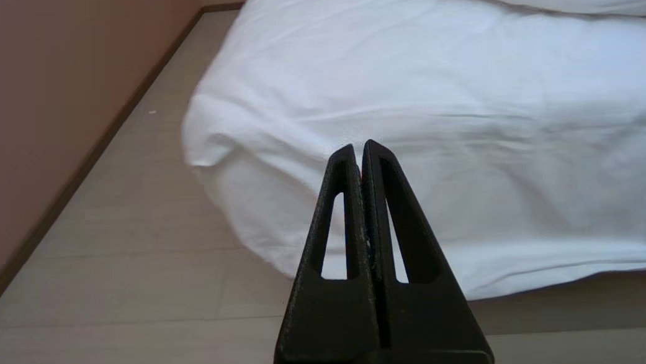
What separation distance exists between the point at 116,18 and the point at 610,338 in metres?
1.817

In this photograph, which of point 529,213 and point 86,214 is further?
point 86,214

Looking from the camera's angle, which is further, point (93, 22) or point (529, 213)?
point (93, 22)

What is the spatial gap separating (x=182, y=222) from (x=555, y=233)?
2.992 feet

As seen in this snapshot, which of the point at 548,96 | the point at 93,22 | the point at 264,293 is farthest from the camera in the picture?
the point at 93,22

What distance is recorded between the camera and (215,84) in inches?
19.97

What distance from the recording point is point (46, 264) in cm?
105.0

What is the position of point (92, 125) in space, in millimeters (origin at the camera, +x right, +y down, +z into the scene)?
(-792, -195, 1382)

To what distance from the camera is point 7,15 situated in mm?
1064

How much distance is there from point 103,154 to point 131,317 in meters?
0.714

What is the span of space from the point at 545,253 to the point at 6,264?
120.0cm

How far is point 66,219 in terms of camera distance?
46.15 inches

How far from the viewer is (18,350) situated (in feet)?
2.877

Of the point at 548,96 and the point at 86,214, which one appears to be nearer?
the point at 548,96

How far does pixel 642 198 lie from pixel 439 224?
23.7 centimetres

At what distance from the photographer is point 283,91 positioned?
0.470 metres

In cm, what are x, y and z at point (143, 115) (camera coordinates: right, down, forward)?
(-70.4, -25.9, 157.4)

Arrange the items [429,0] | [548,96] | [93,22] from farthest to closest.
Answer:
[93,22]
[429,0]
[548,96]

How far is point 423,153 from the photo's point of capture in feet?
1.482

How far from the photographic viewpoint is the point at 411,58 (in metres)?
0.467

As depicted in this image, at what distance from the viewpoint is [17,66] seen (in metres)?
1.086

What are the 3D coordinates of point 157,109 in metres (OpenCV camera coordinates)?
(-0.657, -0.287, 1.596)

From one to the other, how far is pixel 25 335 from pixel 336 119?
0.912 metres
